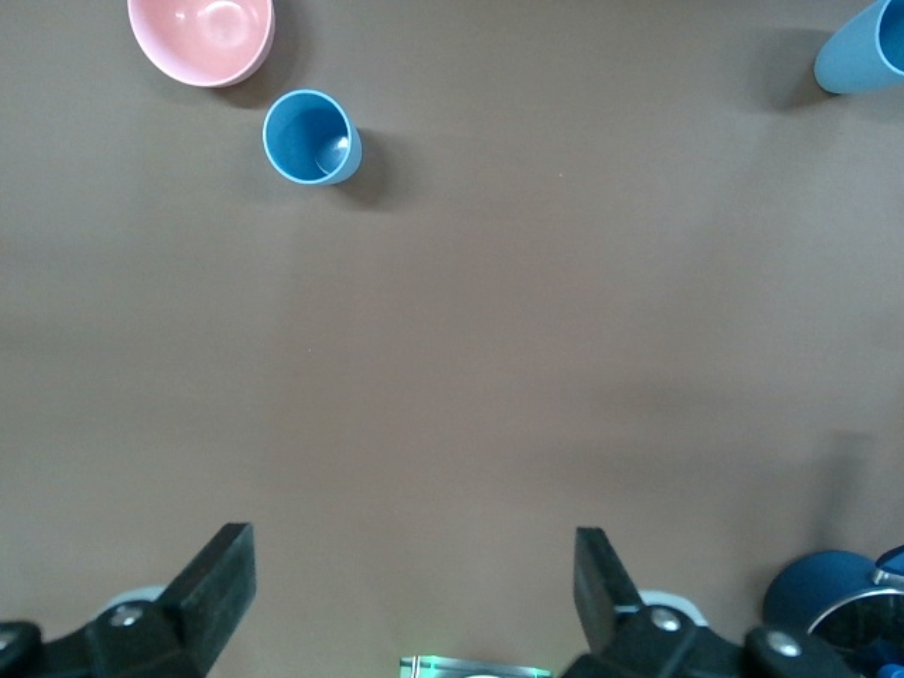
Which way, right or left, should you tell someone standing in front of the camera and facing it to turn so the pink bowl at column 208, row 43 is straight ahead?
Right.
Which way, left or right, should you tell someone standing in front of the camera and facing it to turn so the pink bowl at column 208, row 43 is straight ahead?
Right.
